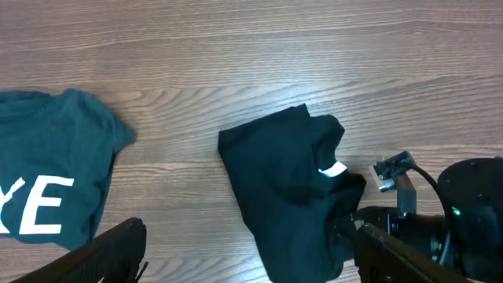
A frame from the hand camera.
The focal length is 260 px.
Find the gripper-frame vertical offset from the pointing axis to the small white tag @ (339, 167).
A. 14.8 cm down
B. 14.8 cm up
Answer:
A. 14.8 cm down
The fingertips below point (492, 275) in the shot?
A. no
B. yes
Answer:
A. no
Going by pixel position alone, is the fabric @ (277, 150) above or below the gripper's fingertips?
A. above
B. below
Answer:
A. above
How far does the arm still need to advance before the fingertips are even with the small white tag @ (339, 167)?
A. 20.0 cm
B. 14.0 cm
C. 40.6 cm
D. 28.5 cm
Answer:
D. 28.5 cm
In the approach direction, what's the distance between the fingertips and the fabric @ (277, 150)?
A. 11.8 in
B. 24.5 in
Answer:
A. 11.8 in
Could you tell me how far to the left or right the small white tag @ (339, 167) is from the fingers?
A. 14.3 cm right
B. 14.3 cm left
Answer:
A. 14.3 cm right
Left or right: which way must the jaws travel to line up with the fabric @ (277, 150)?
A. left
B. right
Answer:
B. right
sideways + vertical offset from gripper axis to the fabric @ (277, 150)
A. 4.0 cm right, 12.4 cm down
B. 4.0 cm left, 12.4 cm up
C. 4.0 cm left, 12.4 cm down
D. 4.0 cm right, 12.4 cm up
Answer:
A. 4.0 cm right, 12.4 cm down
